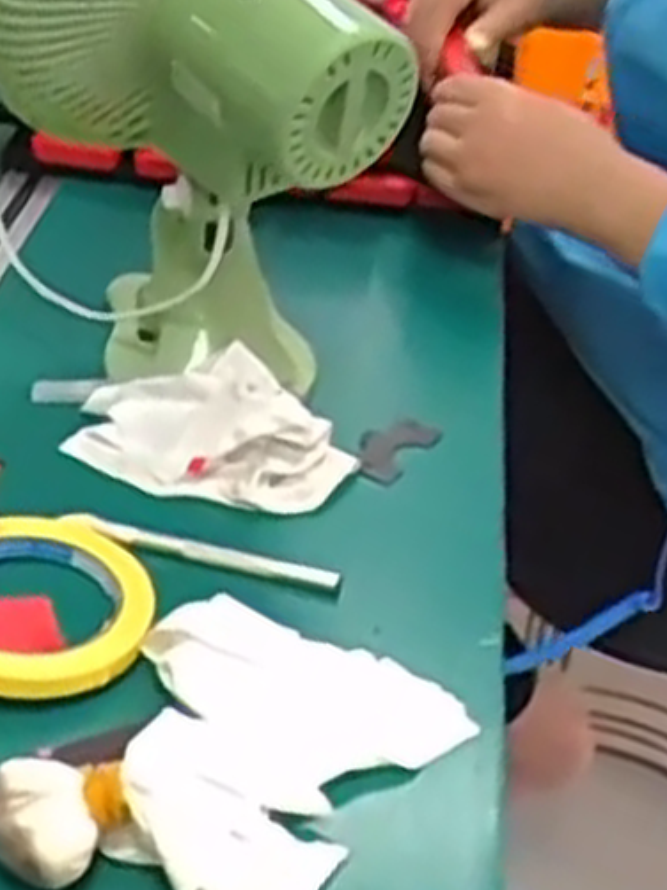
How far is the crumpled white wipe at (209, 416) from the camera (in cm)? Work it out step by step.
Edge pixels: (78, 429), (356, 471)
True size ≈ 13.6 cm
Apparent size = √((356 - 78)² + (471 - 429)²) = 281 px
Focal length ≈ 1400 px
Distance from the camera = focal length × true size / apparent size = 1400 × 13.6 / 281 = 67.8 cm
